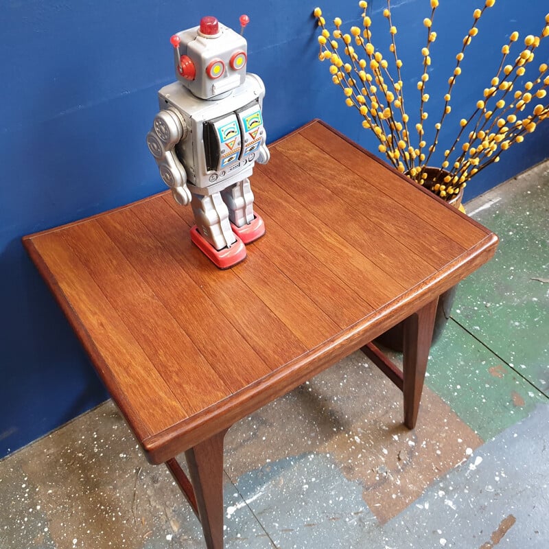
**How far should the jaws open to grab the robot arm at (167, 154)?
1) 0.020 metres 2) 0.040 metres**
2) 0.040 metres

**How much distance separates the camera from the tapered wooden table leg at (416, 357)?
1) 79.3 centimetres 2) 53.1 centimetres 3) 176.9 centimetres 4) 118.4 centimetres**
4) 118.4 centimetres

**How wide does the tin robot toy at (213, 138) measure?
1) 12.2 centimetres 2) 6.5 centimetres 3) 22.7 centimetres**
1) 12.2 centimetres

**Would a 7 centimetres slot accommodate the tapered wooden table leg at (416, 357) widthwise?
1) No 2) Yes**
2) Yes

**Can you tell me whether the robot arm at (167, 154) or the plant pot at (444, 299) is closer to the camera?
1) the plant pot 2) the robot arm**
2) the robot arm

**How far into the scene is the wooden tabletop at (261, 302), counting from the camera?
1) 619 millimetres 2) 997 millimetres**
2) 997 millimetres

